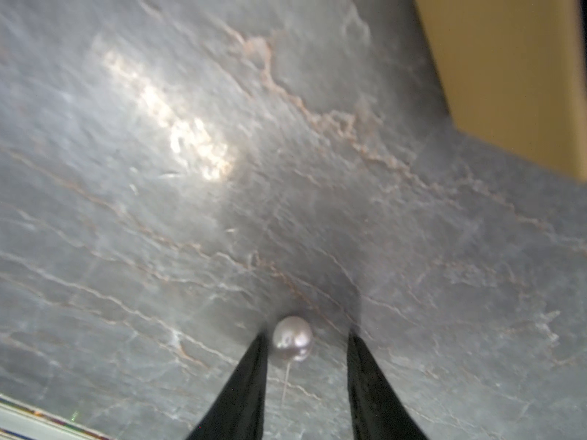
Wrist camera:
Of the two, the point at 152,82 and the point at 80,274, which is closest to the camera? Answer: The point at 152,82
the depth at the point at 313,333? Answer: 0.09 m
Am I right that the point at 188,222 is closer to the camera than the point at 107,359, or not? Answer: Yes
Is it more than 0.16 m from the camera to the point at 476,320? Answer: No
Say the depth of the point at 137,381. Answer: 0.11 m
